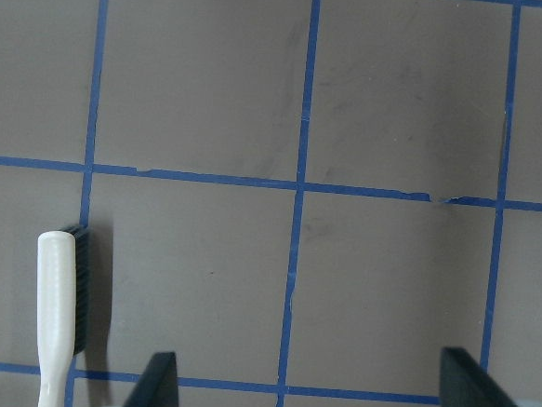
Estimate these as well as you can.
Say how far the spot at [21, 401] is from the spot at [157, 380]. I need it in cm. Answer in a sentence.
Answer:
From the spot at [21, 401] to the spot at [157, 380] it is 49.0 cm.
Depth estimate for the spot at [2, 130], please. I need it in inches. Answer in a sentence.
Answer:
In camera coordinates, the spot at [2, 130] has a depth of 19.5 in.
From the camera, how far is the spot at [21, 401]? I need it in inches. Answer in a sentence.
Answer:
From the lens, the spot at [21, 401] is about 19.8 in away.
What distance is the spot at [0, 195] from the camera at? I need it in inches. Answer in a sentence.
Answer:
The depth of the spot at [0, 195] is 19.6 in.
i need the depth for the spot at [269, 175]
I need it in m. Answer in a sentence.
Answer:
The estimated depth of the spot at [269, 175] from the camera is 0.499 m.
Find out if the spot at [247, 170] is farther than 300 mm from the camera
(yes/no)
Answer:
yes
